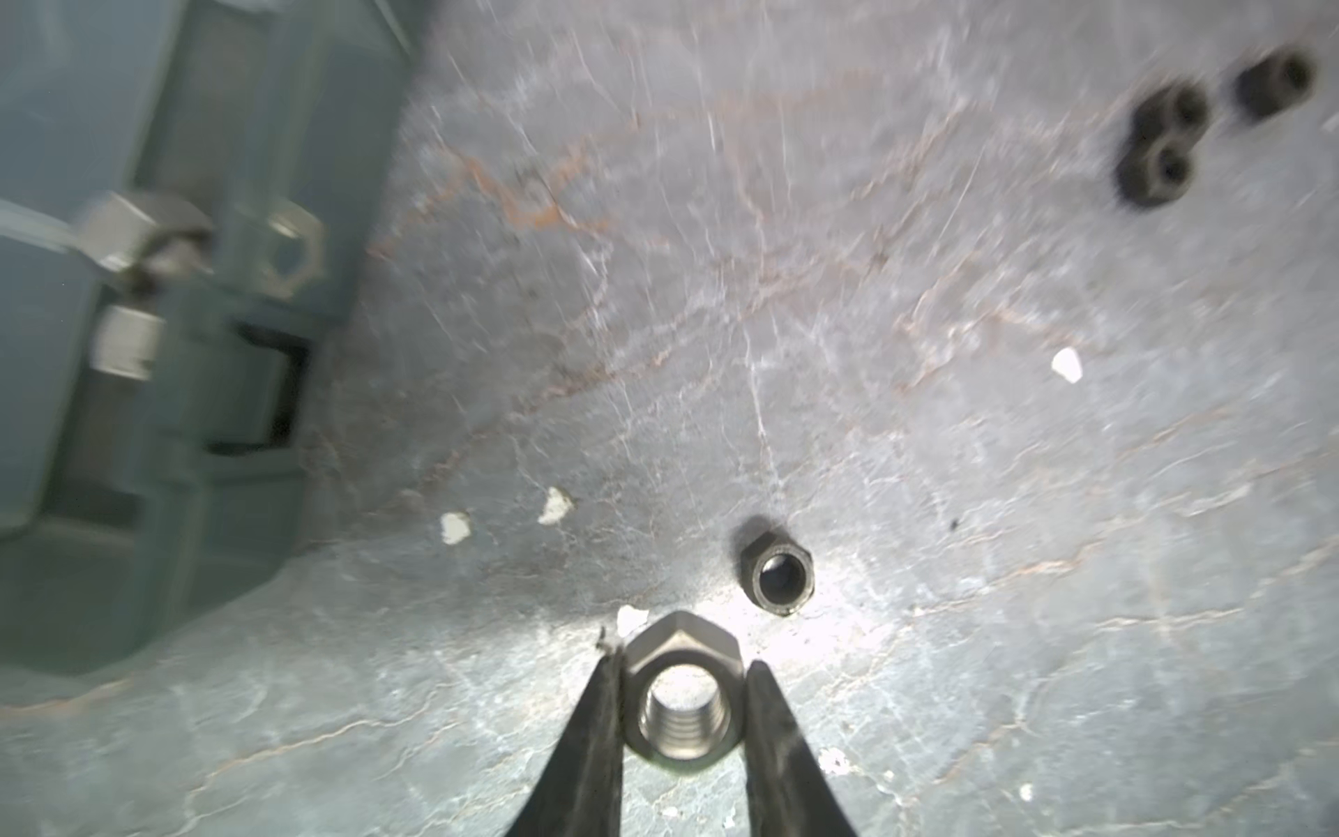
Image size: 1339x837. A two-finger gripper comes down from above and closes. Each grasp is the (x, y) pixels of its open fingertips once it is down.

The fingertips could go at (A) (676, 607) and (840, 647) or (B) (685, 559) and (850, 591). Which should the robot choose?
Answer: B

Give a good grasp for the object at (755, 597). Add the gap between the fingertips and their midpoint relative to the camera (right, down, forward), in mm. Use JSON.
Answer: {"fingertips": [[727, 627], [815, 511]], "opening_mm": 45, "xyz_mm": [28, 47, 152]}

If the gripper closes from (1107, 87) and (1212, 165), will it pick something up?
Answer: Yes

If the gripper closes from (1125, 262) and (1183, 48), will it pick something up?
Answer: Yes

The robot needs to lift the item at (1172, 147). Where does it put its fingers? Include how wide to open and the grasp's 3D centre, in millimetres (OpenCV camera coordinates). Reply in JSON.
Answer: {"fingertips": [[1152, 59], [1156, 248]], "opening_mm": 68, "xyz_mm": [179, -93, 178]}

